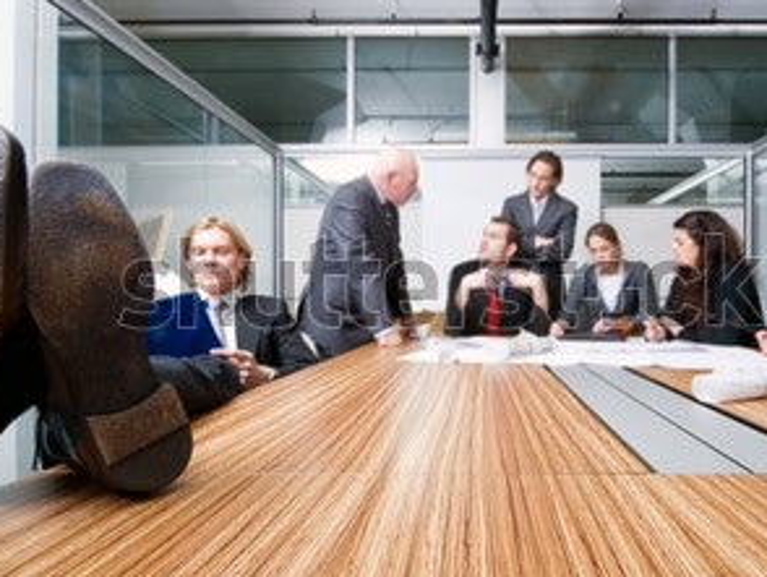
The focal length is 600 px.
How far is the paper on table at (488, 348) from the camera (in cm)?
119.2
